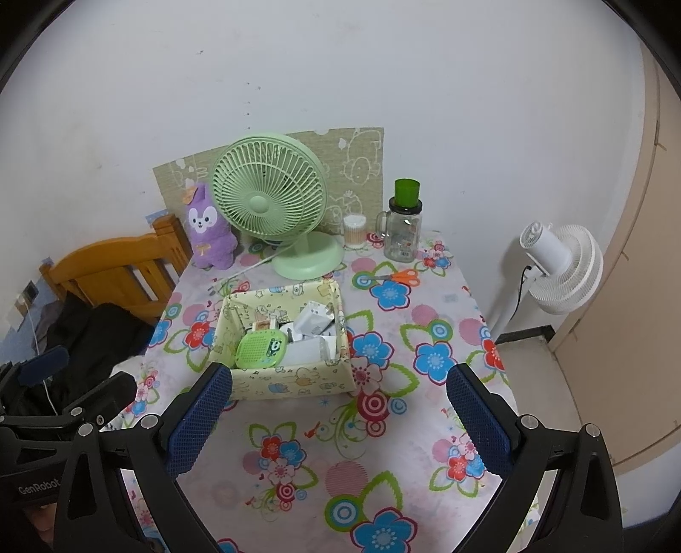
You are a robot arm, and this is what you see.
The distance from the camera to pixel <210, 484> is 28.0 cm.
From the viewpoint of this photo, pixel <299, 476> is 29.8 cm away.
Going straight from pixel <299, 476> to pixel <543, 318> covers 143.4 cm.
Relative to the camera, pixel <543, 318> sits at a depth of 111.2 cm.
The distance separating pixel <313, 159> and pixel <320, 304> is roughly 23.8 cm.
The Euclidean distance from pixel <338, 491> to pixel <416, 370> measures 22.8 cm.
